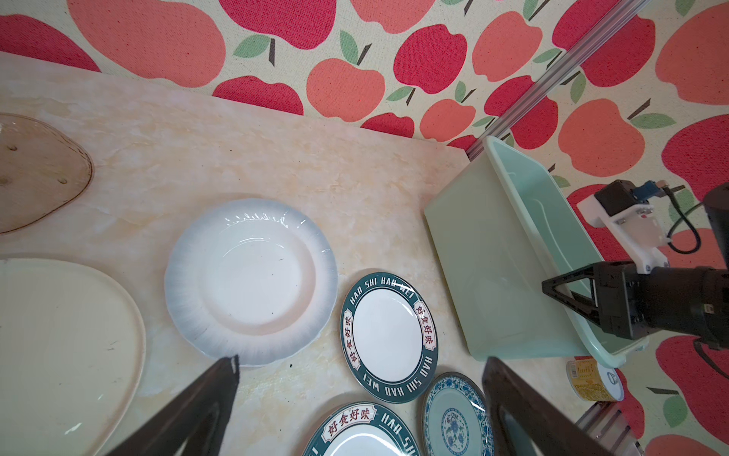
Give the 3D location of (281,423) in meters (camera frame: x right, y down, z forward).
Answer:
(-0.092, 0.220, 0.300)

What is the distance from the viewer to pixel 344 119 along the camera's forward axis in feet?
2.088

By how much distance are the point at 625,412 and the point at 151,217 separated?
3.348 feet

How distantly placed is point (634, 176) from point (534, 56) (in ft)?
1.165

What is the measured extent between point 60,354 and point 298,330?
0.227 metres

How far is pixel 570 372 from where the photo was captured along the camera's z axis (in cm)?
56.8

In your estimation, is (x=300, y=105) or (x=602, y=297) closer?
(x=602, y=297)

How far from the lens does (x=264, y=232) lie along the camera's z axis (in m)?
0.387

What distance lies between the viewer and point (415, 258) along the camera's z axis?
527 millimetres

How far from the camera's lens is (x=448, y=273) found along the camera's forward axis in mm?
504

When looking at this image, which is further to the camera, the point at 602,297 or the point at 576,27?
the point at 576,27

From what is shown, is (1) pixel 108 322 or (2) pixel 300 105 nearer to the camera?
(1) pixel 108 322

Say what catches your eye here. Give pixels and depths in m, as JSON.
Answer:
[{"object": "yellow tin", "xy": [591, 381], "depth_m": 0.533}]

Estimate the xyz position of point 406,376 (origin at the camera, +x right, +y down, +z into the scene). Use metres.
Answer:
(0.071, 0.220, 0.392)

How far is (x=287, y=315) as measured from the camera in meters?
0.350

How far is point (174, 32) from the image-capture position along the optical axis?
0.399 m

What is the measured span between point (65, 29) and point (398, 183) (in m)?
0.594

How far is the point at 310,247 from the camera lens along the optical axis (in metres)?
0.392
